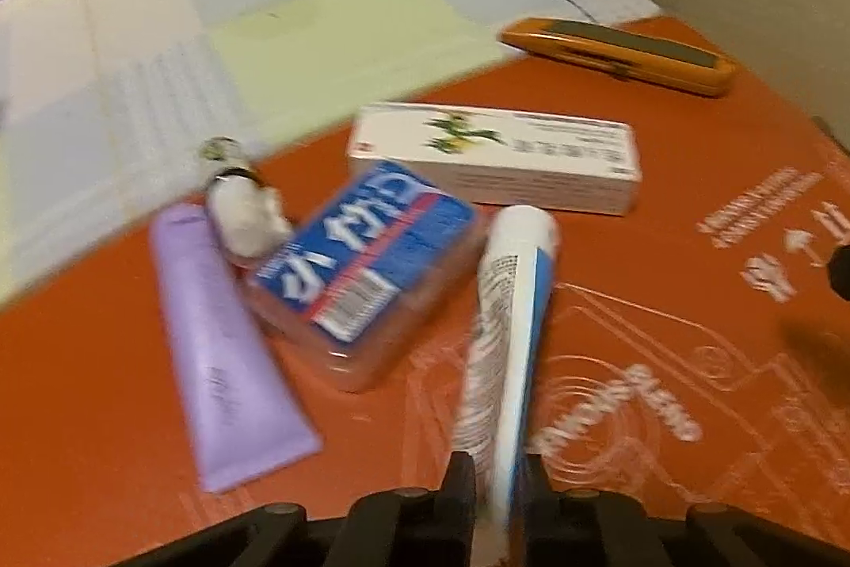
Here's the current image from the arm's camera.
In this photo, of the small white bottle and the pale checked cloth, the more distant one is the pale checked cloth.
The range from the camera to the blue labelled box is 8 in.
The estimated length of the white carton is 5 in.
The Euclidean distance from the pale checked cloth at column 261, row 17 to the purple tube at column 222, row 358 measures 10 in.
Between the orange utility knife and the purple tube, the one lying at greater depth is the orange utility knife.
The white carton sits 10 in from the camera.
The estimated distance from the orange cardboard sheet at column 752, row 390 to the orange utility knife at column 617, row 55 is 8 in.
